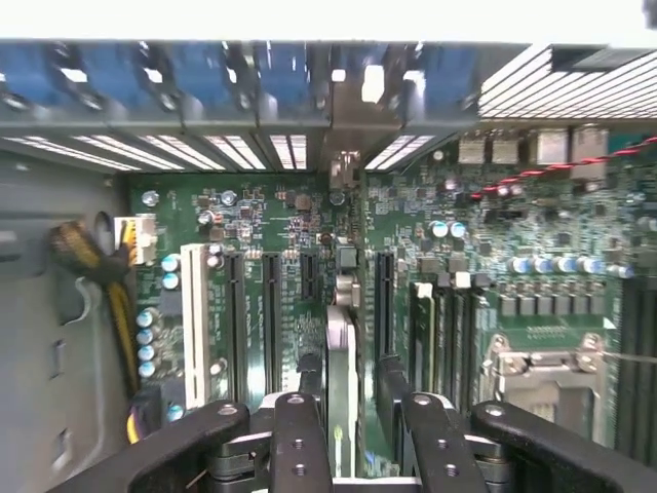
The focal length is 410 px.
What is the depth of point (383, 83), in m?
0.11
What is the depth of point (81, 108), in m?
0.11
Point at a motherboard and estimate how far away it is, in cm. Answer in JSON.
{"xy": [477, 262], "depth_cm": 22.5}
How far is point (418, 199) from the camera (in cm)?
22.2
